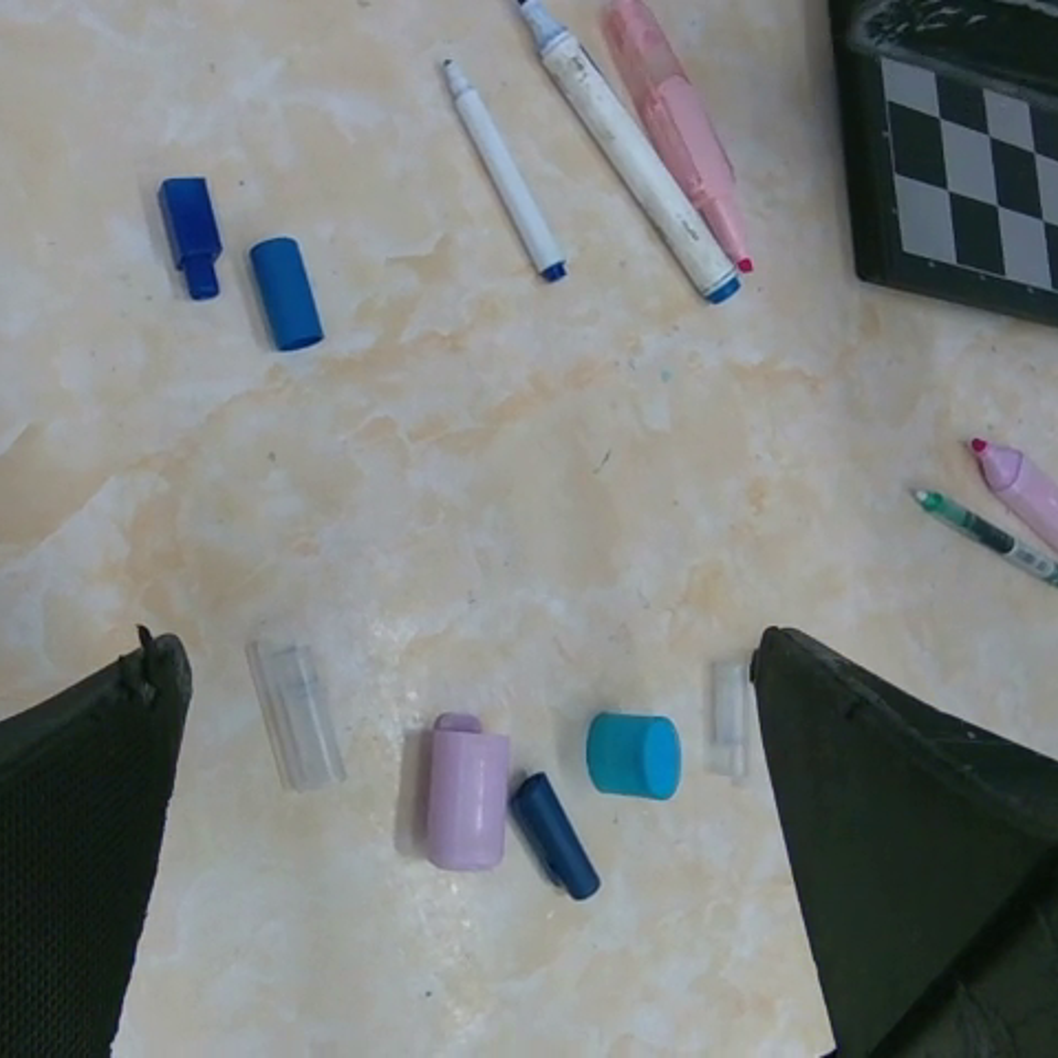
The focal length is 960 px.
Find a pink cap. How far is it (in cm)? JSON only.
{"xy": [466, 825], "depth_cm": 27.6}
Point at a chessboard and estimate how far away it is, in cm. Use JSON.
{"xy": [1037, 214], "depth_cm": 45.9}
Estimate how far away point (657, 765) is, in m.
0.296
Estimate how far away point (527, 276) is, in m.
0.338
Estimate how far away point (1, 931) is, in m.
0.089
